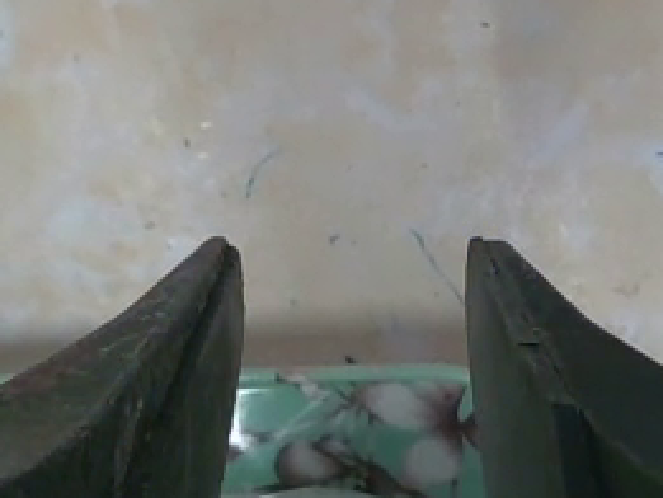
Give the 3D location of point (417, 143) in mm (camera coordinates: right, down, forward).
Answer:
(23, -28, 257)

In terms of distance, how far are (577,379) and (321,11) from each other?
0.590 ft

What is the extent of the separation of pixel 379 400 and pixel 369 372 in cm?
1.0

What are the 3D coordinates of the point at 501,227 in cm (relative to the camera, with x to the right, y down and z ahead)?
(4.4, -0.6, 25.6)

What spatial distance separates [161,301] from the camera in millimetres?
119

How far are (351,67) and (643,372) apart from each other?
0.174 metres

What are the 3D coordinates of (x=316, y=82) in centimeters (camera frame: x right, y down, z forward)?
(-0.4, -4.4, 26.1)

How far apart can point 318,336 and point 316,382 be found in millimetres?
13

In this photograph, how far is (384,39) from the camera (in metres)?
0.250

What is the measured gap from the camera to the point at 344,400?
0.932 ft

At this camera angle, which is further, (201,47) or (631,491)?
(201,47)

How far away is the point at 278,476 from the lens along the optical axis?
30.0 centimetres

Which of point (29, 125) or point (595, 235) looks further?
point (29, 125)

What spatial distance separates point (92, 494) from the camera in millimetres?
73

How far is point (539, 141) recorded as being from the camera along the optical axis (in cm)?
24.5

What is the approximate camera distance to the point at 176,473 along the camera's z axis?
0.338 feet

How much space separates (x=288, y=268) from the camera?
281 millimetres

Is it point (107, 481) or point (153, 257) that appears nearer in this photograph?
point (107, 481)

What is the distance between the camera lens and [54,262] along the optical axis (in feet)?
1.013

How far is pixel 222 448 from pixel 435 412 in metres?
0.149

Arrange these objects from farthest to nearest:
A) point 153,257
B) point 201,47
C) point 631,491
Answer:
point 153,257
point 201,47
point 631,491

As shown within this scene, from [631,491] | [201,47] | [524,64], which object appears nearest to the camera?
[631,491]

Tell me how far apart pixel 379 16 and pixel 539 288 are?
0.145 metres
